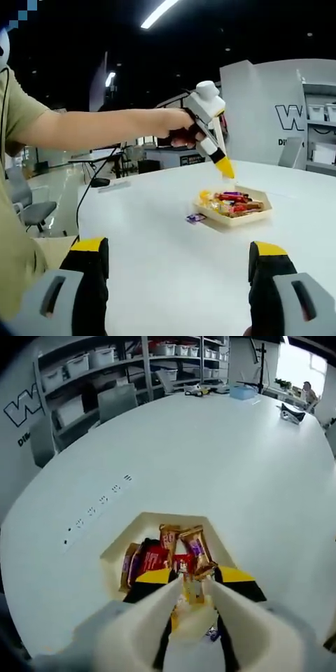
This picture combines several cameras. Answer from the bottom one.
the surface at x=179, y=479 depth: 0.34 m
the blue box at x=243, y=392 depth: 0.74 m
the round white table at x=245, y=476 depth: 0.32 m
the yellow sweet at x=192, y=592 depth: 0.12 m
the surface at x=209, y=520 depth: 0.22 m
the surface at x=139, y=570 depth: 0.20 m
